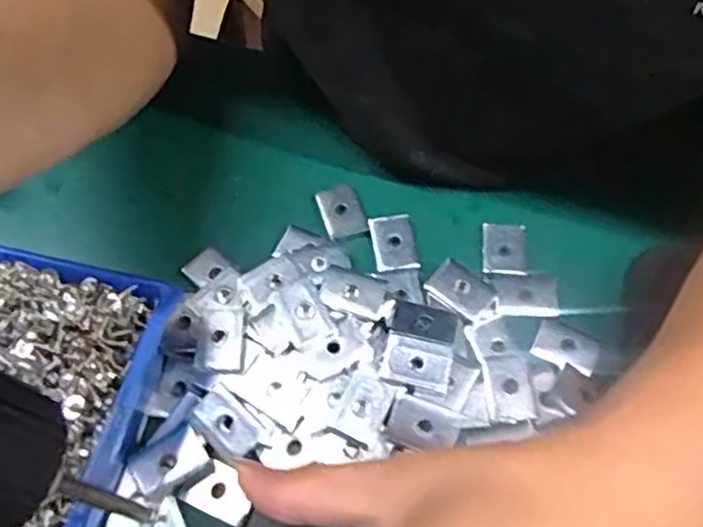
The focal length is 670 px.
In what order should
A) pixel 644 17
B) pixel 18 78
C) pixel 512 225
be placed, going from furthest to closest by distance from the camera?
pixel 512 225
pixel 644 17
pixel 18 78

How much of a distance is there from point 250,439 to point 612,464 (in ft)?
0.445

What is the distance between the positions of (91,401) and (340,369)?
3.77 inches

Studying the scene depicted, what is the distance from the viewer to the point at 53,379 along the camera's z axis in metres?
0.253

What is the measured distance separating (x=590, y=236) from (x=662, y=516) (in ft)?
0.531

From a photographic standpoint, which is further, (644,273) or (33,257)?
(644,273)

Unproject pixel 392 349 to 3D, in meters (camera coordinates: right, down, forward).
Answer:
(0.017, 0.036, 0.282)

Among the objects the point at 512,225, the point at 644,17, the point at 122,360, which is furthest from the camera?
the point at 512,225

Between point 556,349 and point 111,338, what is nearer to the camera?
point 111,338

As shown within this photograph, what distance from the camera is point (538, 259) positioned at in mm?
314

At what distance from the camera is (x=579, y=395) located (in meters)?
0.279

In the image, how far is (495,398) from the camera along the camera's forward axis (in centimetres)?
27.8

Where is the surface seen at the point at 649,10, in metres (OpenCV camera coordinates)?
(0.094, -0.080, 0.213)

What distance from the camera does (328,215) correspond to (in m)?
0.323

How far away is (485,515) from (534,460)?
0.025 m

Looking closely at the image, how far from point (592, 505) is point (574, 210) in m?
0.177

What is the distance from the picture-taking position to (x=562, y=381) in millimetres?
283

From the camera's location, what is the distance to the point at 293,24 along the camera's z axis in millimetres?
273

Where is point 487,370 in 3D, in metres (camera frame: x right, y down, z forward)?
(0.057, 0.045, 0.284)

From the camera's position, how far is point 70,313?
260 mm

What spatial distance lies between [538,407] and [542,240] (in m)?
0.083

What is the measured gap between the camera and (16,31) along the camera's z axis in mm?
202

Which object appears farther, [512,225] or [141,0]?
[512,225]
